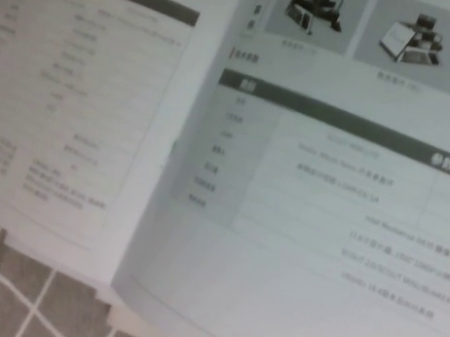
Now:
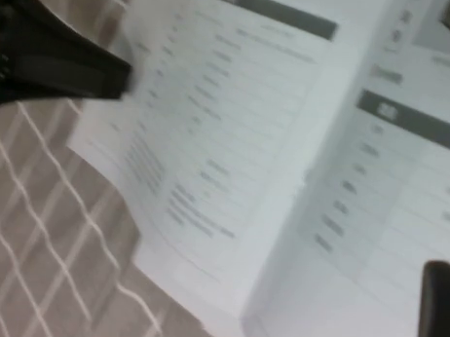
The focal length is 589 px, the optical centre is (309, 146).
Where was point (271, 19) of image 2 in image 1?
[133, 7]
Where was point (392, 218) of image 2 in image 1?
[256, 170]
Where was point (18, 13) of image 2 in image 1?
out of view
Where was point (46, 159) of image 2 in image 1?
out of view
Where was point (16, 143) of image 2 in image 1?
out of view
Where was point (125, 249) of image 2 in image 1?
out of view
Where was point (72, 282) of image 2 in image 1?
out of view
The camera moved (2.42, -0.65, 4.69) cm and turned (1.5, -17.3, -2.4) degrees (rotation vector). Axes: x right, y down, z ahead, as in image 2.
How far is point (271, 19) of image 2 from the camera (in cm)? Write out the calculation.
In image 1: (133, 7)
Lens distortion: small
With the camera's turn undone = (133, 7) rotated by (-1.5, 17.3, 2.4) degrees = (322, 25)
Parallax in x = 322 - 271 = 51 px
Pixels from centre = 322 - 309 = 13 px
Depth = (focal length * move right - pixels from centre * move ahead) / parallax = (589 * 2.42 - 13 * 4.69) / 51 = (1425.38 - 60.97) / 51 = 1364.41 / 51 = 26.8 cm
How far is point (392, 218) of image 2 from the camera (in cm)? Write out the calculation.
In image 1: (256, 170)
Lens distortion: small
With the camera's turn undone = (256, 170) rotated by (-1.5, 17.3, 2.4) degrees = (435, 188)
Parallax in x = 435 - 392 = 43 px
Pixels from centre = 435 - 309 = 126 px
Depth = (focal length * move right - pixels from centre * move ahead) / parallax = (589 * 2.42 - 126 * 4.69) / 43 = (1425.38 - 590.94) / 43 = 834.44 / 43 = 19.4 cm
